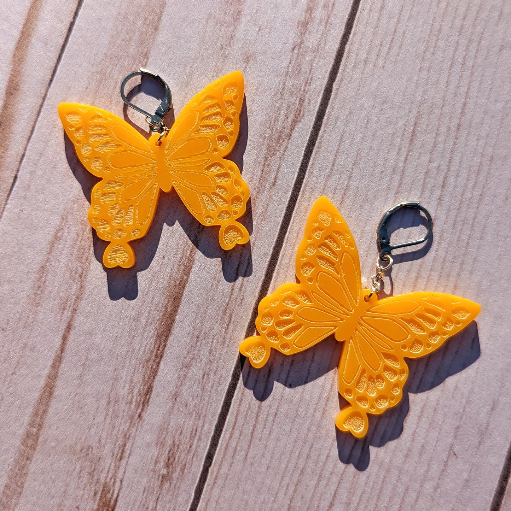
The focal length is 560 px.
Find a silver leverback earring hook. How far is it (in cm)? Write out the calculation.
Location: (389, 247)
Opposite edges: (364, 299), (416, 201)
Apparent size = √((416 − 364)² + (299 − 201)²) = 111 px
Real size ≈ 2.7 cm
Depth = focal length × real size / apparent size = 560 × 2.7 / 111 = 13.6 cm
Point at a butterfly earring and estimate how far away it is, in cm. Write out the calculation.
Location: (354, 315)
Opposite edges: (296, 262), (407, 366)
Apparent size = √((407 − 296)² + (366 − 262)²) = 152 px
Real size ≈ 3.7 cm
Depth = focal length × real size / apparent size = 560 × 3.7 / 152 = 13.6 cm
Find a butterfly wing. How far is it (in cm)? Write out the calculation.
Location: (208, 160)
Opposite edges: (207, 86), (222, 247)
Apparent size = √((222 − 207)² + (247 − 86)²) = 162 px
Real size ≈ 4.1 cm
Depth = focal length × real size / apparent size = 560 × 4.1 / 162 = 14.2 cm
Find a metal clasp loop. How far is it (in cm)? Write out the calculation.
Location: (160, 110)
Opposite edges: (135, 71), (166, 130)
Apparent size = √((166 − 135)² + (130 − 71)²) = 67 px
Real size ≈ 1.7 cm
Depth = focal length × real size / apparent size = 560 × 1.7 / 67 = 14.2 cm
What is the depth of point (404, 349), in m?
0.136
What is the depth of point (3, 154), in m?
0.142
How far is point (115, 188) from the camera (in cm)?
14.0
